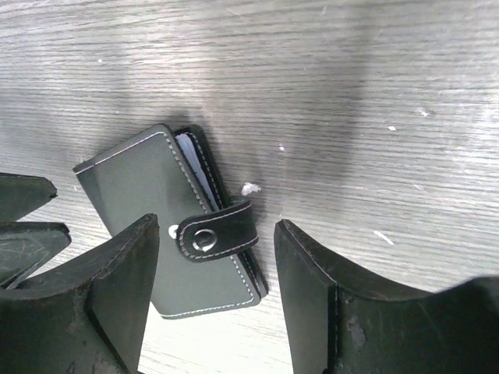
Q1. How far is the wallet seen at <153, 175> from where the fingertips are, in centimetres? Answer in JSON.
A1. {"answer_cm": 3.9}

